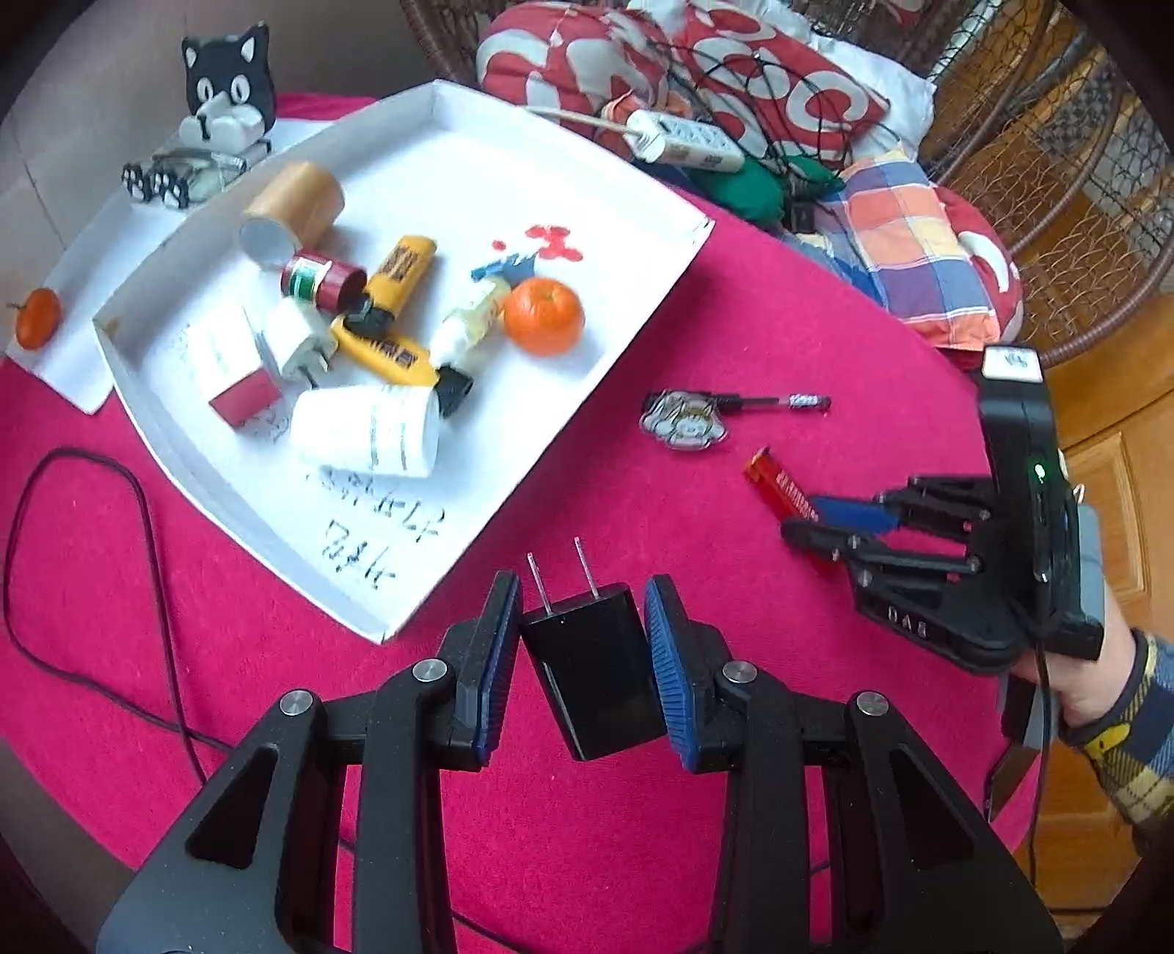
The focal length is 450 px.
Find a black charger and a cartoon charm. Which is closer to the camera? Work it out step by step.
Black charger: at (588, 650), depth ≈ 11.4 cm
Cartoon charm: at (682, 419), depth ≈ 22.3 cm
Compare the depths: 11.4 < 22.3
Closer: black charger
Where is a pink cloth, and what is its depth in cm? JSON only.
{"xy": [569, 856], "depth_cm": 15.8}
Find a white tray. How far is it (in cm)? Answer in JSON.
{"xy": [442, 160], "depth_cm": 25.9}
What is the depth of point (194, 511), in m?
0.157
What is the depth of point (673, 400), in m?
0.228
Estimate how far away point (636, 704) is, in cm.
11.4
